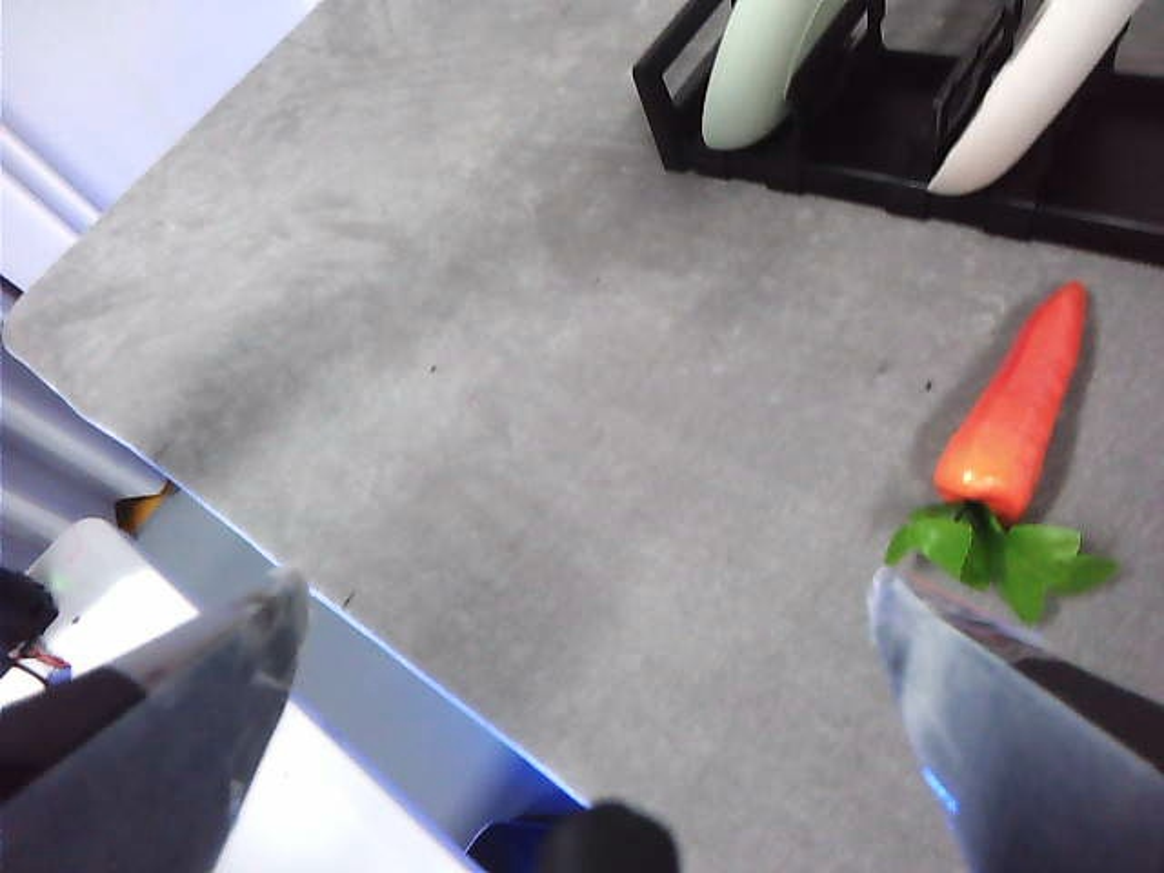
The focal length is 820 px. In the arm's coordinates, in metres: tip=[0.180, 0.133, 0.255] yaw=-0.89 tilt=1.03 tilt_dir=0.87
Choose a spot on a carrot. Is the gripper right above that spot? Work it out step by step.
Carrot: at (1013, 411)
Spot straight below the gripper: (772, 854)
Error right in the image ≈ 0.128 m
Error up in the image ≈ 0.159 m
Image right, in the arm's axes = (cos(yaw), sin(yaw)) = (cos(-0.89), sin(-0.89)) = (0.629, -0.777)
Image up, in the arm's axes = (-sin(yaw), cos(yaw)) = (0.777, 0.629)
Move = error right * image right + error up * image up = 0.128 * (0.629, -0.777) + 0.159 * (0.777, 0.629) = (0.204, 0.001) m
Target = tip + move = (0.180, 0.133) + (0.204, 0.001) = (0.384, 0.134) m
Distance to move = sqrt(0.204^2 + 0.001^2) = 0.204 m
Lined up (within 0.02 m)? 0.204 >= 0.02, so no
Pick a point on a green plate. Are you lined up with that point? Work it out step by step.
Green plate: at (764, 55)
Spot straight below the gripper: (772, 854)
Error right in the image ≈ 0.053 m
Error up in the image ≈ 0.332 m
Image right, in the arm's axes = (cos(yaw), sin(yaw)) = (cos(-0.89), sin(-0.89)) = (0.629, -0.777)
Image up, in the arm's axes = (-sin(yaw), cos(yaw)) = (0.777, 0.629)
Move = error right * image right + error up * image up = 0.053 * (0.629, -0.777) + 0.332 * (0.777, 0.629) = (0.291, 0.168) m
Target = tip + move = (0.180, 0.133) + (0.291, 0.168) = (0.471, 0.301) m
Distance to move = sqrt(0.291^2 + 0.168^2) = 0.336 m
Lined up (within 0.02 m)? 0.336 >= 0.02, so no
